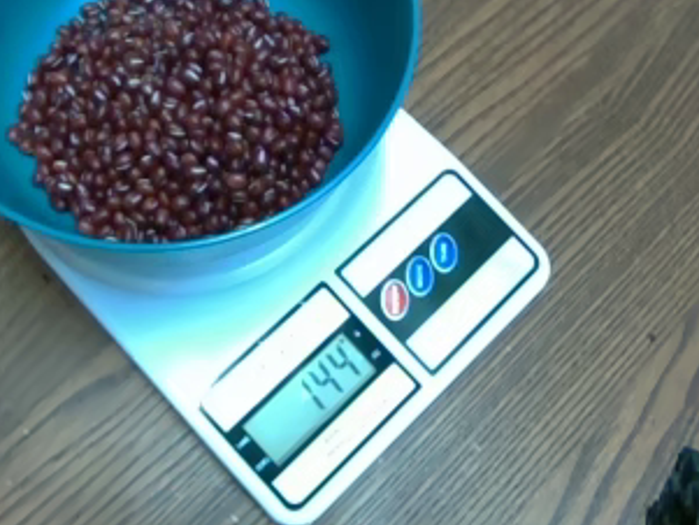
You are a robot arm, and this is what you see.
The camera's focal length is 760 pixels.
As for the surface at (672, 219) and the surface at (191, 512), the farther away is the surface at (672, 219).
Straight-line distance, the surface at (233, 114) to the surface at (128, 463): five inches.
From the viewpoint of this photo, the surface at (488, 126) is fourteen inches away.
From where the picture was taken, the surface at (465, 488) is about twelve inches away.
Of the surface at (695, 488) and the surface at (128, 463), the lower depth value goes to the surface at (695, 488).
